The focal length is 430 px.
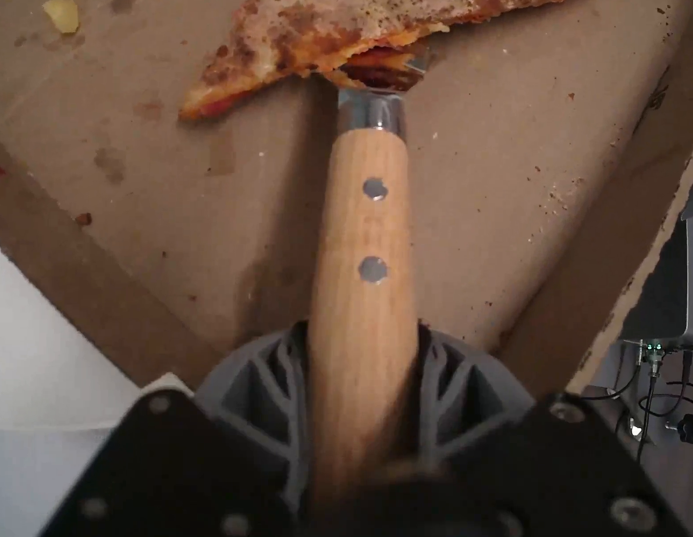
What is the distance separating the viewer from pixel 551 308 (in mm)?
144

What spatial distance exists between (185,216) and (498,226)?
0.12 metres

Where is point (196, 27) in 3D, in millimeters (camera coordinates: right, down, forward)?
(-64, -100, 166)

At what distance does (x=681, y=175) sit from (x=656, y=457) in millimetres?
1070

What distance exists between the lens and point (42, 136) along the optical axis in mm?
155

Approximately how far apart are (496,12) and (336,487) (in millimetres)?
175

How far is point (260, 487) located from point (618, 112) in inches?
7.90

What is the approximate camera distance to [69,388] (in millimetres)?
144

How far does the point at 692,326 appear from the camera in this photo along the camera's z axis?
584 mm

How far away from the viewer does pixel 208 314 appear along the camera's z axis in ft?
0.49

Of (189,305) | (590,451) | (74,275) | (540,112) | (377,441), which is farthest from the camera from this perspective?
(540,112)

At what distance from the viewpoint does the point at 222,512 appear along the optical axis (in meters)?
0.06

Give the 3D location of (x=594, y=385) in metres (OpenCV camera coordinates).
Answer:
(0.506, 0.250, 0.857)

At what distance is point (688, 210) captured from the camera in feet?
1.61

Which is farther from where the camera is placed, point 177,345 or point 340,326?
point 177,345

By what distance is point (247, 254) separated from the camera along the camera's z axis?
0.15m

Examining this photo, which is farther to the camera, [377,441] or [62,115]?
[62,115]

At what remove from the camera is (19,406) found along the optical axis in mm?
142

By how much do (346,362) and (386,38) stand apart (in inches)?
4.41

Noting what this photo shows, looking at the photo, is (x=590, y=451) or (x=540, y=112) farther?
(x=540, y=112)

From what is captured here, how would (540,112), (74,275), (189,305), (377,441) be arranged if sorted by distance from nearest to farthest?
(377,441)
(74,275)
(189,305)
(540,112)

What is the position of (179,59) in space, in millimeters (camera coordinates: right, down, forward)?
(-69, -84, 164)

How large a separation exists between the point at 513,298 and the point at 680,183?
2.69 inches
